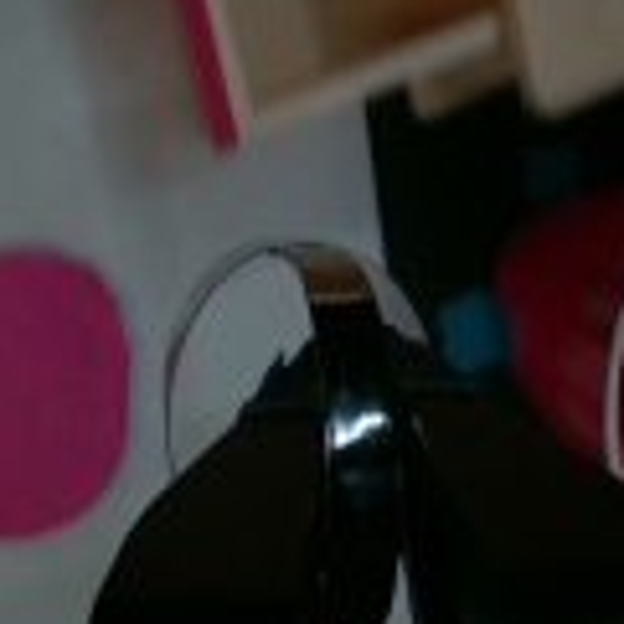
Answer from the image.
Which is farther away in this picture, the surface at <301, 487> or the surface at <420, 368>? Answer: Looks like the surface at <420, 368>.
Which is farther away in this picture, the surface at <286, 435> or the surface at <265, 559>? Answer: Looks like the surface at <286, 435>.
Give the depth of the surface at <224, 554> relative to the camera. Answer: 8.0 cm.
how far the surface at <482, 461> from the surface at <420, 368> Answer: The distance is about 2.8 cm.
